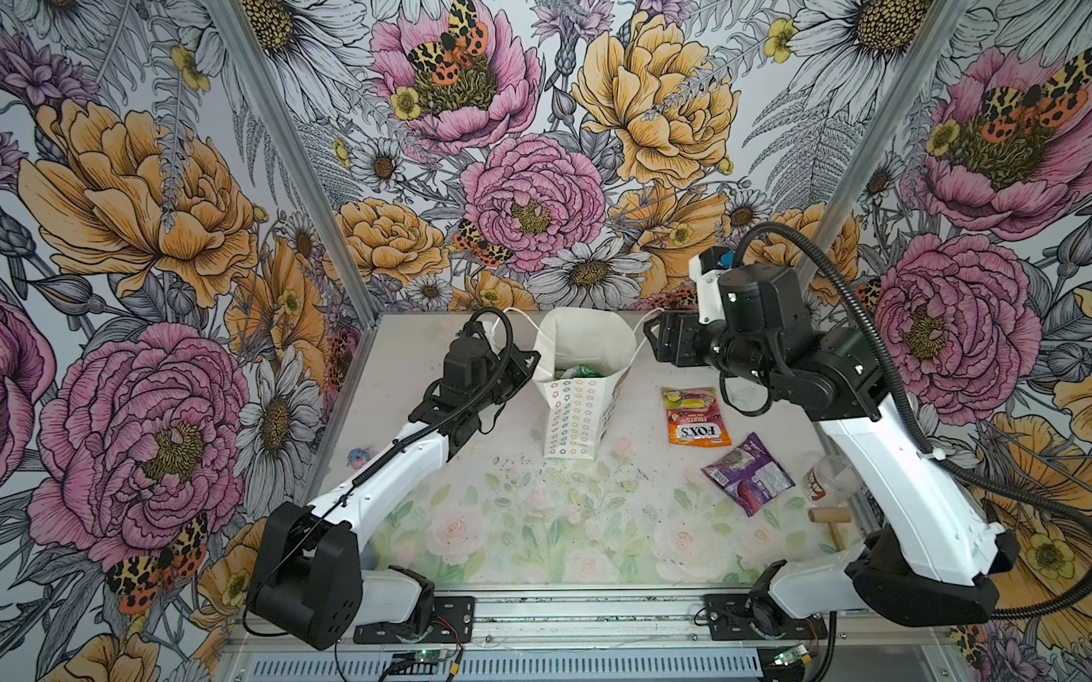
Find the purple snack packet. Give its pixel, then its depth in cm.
(749, 474), 89.2 cm
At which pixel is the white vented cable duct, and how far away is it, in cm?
(616, 665), 71.9 cm
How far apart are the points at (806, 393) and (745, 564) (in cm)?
57.7
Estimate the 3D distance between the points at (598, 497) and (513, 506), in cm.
17.6
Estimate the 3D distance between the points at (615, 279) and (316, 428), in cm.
83.9
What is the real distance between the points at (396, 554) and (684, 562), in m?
0.549
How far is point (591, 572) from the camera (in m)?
0.807
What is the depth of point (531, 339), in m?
0.822
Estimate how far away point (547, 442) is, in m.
0.900
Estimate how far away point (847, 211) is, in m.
0.989
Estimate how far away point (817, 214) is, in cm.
104.0
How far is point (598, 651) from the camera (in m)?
0.728
